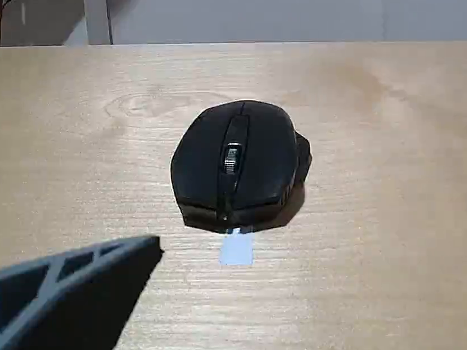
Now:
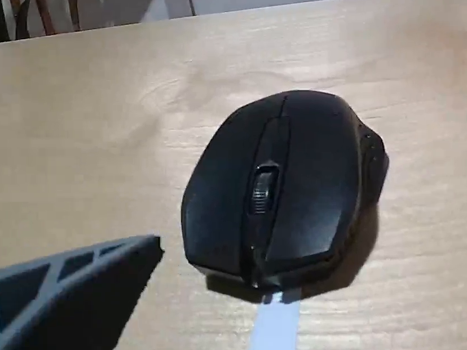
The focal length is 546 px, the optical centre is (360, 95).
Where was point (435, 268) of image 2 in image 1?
[342, 218]
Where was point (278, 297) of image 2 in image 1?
[237, 231]
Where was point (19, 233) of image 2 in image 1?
[22, 191]
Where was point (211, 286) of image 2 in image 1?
[187, 224]
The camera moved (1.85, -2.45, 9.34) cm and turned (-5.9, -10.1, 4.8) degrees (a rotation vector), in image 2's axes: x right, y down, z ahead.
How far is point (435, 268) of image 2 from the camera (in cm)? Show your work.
Same point in image 1: (342, 218)
Lens distortion: small
Without the rotation = (342, 218) rotated by (5.9, 10.1, -4.8) degrees = (446, 158)
Parallax in y = 158 − 268 = -110 px
Pixels from centre = 158 − 95 = 63 px
Depth = (focal length × move down − pixels from centre × move ahead) ÷ parallax = (546 × (-2.45) − 63 × 9.34) ÷ (-110) = (-1337.7 − 588.42) ÷ (-110) = -1926.12 ÷ (-110) = 17.5 cm
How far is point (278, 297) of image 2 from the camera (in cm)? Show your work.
Same point in image 1: (237, 231)
Lens distortion: small
Without the rotation = (237, 231) rotated by (5.9, 10.1, -4.8) degrees = (346, 176)
Parallax in y = 176 − 297 = -121 px
Pixels from centre = 176 − 95 = 81 px
Depth = (focal length × move down − pixels from centre × move ahead) ÷ parallax = (546 × (-2.45) − 81 × 9.34) ÷ (-121) = (-1337.7 − 756.54) ÷ (-121) = -2094.24 ÷ (-121) = 17.3 cm
